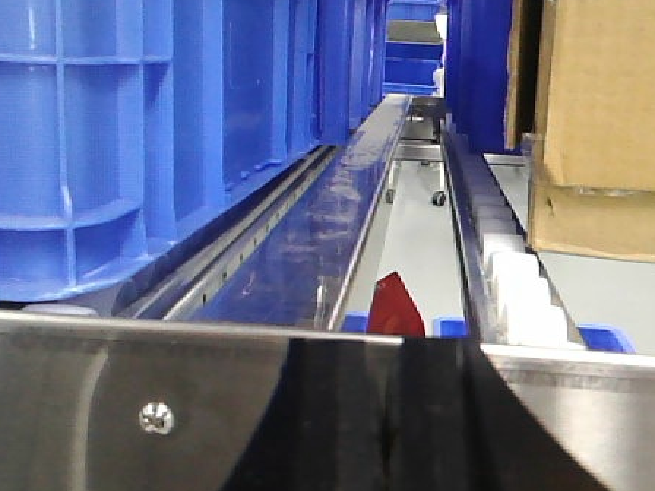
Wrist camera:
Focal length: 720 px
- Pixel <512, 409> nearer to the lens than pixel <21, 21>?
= Yes.
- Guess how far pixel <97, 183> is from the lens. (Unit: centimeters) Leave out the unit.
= 26.2
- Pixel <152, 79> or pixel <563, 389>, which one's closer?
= pixel <563, 389>
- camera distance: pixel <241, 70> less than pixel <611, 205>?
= No.
